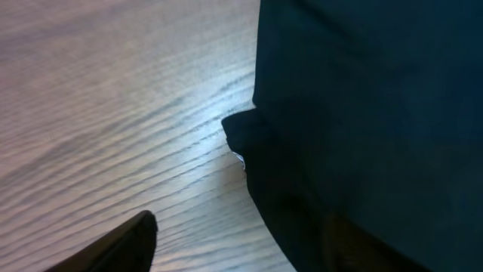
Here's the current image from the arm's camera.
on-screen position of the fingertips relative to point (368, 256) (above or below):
above
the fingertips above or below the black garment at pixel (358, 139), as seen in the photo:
below
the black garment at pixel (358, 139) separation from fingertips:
14.3 cm
